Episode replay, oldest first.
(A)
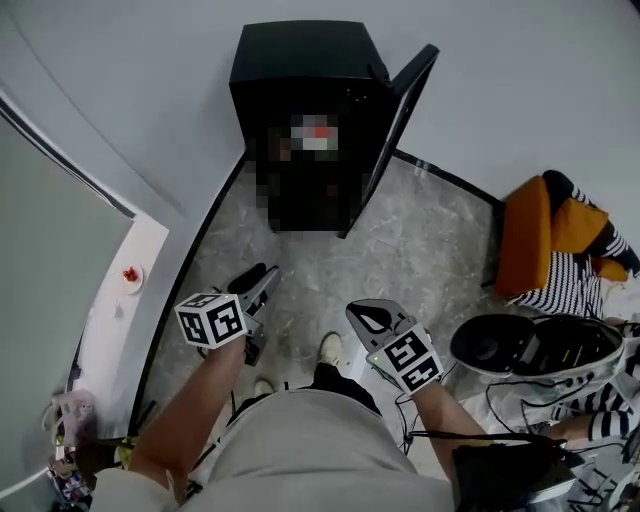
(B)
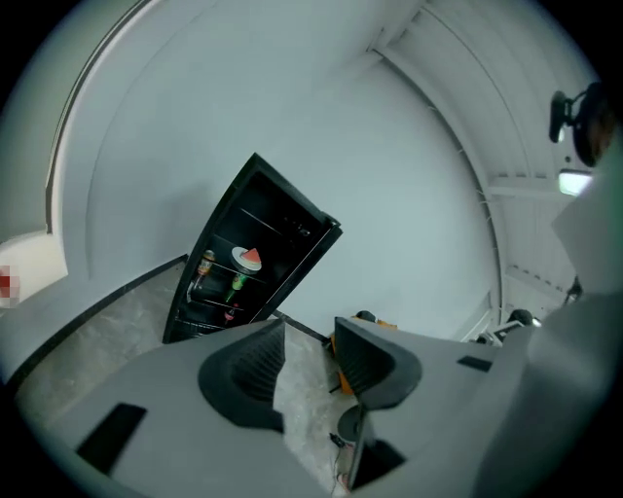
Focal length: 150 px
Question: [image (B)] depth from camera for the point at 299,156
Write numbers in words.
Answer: ninety-nine centimetres

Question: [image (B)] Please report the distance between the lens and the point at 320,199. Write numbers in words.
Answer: one hundred eleven centimetres

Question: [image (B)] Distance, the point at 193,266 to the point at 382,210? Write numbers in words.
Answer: one hundred thirty-three centimetres

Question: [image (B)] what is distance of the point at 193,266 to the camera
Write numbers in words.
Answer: forty-two centimetres

